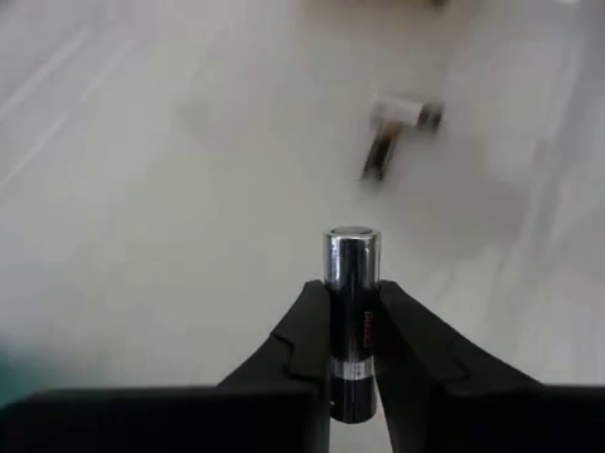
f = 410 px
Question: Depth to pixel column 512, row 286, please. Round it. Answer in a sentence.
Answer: Pixel column 512, row 286 sits 22 cm from the camera.

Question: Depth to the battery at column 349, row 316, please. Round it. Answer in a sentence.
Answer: The battery at column 349, row 316 sits 9 cm from the camera.

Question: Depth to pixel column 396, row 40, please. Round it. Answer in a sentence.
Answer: Pixel column 396, row 40 sits 32 cm from the camera.

